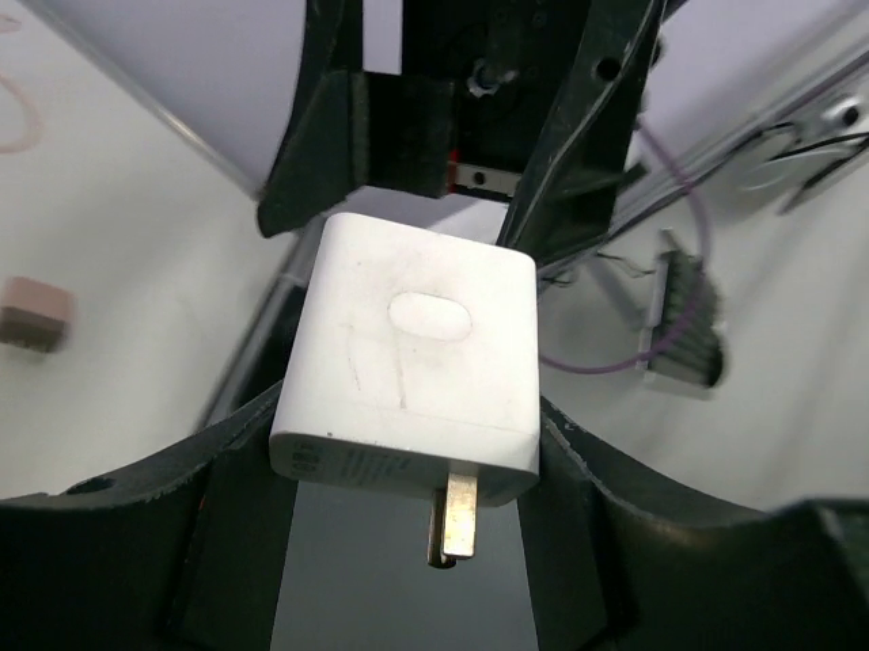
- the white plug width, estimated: 5.1 cm
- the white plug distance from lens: 10.3 cm
